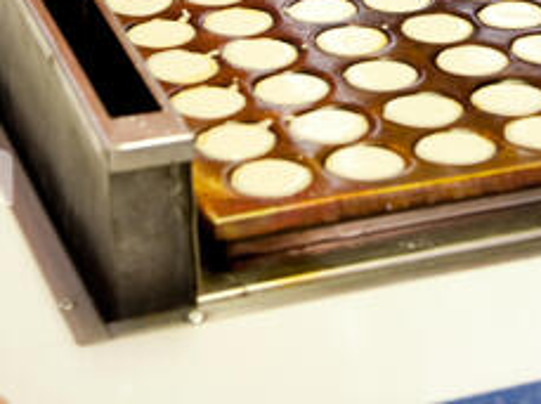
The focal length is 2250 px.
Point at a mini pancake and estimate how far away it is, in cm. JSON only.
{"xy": [454, 150], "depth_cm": 128.3}
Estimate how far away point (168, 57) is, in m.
1.394
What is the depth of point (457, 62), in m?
1.389
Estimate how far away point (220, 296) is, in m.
1.194
